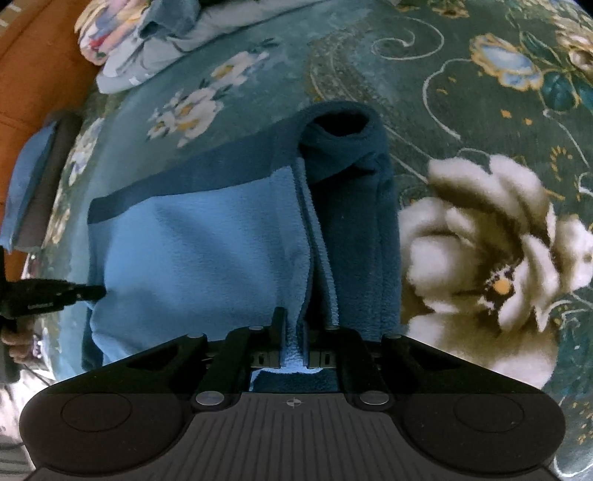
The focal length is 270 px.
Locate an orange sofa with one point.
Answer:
(33,74)

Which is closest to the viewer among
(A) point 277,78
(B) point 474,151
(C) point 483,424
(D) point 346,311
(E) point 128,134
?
(C) point 483,424

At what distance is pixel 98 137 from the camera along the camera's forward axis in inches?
19.87

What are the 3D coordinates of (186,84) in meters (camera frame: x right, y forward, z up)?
(-0.168, 0.351, 0.265)

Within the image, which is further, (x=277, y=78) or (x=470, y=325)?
(x=277, y=78)

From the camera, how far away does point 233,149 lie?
166mm

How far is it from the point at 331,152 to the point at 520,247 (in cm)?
12.9

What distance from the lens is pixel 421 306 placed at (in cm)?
15.1

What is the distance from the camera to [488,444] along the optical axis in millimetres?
34

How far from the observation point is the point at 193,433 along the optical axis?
0.044 metres

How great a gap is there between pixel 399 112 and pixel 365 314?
157 mm

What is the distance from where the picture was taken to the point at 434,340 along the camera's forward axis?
14.3cm

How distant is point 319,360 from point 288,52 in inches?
12.49

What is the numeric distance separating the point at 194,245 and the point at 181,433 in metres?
0.150

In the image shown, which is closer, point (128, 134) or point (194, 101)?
point (194, 101)

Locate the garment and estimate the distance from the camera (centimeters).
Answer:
(204,252), 17.6 centimeters

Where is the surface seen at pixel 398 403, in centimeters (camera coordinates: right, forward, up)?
(2.4, 5.3, -3.4)

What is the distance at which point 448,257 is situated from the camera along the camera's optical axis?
14.9 cm

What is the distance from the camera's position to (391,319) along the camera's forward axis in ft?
0.431
